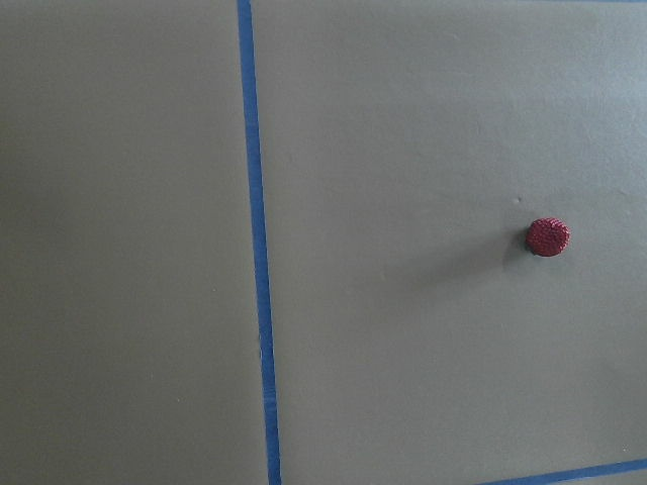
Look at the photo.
Estimate depth: the spot at pixel (144, 106). Answer in mm. Number only. 326
Give me the depth of the spot at pixel (122, 466). Answer in mm. Number only. 341
What's the distance to the spot at pixel (87, 152) from the camera position? Answer in mm. Number only. 323
The spot at pixel (212, 228) is how far from the camera? Answer in mm. Number only. 338
what's the real distance the spot at pixel (212, 228) to the spot at pixel (192, 293)
Answer in mm. Number only. 49
